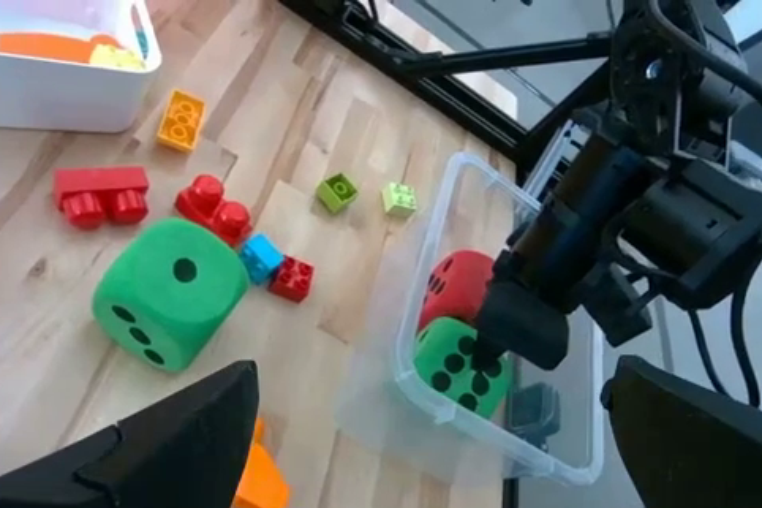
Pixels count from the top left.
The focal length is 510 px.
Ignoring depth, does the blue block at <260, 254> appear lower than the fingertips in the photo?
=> no
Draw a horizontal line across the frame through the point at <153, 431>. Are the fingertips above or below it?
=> above
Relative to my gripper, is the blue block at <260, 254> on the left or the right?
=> left
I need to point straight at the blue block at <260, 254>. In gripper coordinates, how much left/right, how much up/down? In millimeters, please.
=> 118 left and 65 down
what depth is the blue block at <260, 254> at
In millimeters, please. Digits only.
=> 437
